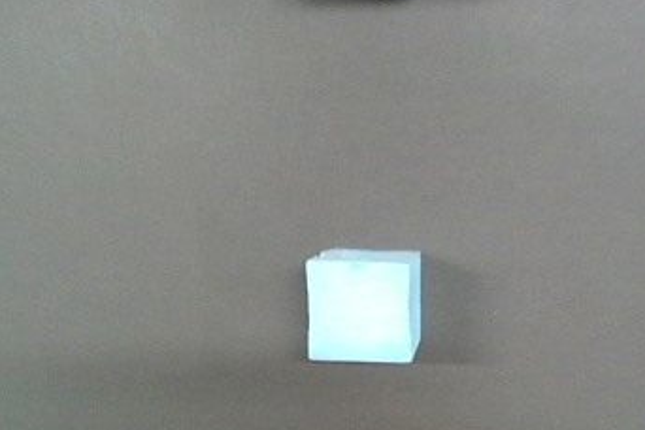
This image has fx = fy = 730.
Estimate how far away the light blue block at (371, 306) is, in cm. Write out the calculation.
True span ≈ 6.4 cm
Edges: (308, 306), (419, 306)
Span in the image = 419 − 308 = 111 px
Depth = focal length × true span / span in the image = 730 × 6.4 / 111 = 42.1 cm
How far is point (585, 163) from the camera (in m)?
0.452
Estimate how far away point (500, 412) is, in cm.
48.5
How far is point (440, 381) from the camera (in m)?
0.485
